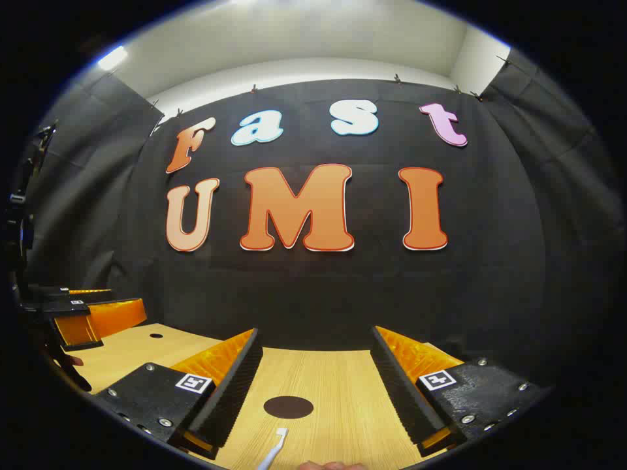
- Check whether the distance from the camera to pixel (150, 185) exceeds 0.5 m. (yes/no)
= Yes.
- Quick sanity check: pixel (305, 287) more than 0.24 m out from the camera? (yes/no)
= Yes.
- What's the camera's distance to pixel (284, 141)? Measure in m. A rough figure will do. Digits only.
= 0.68
- Which is more close to camera, pixel (261, 277) or pixel (292, 102)?
= pixel (261, 277)
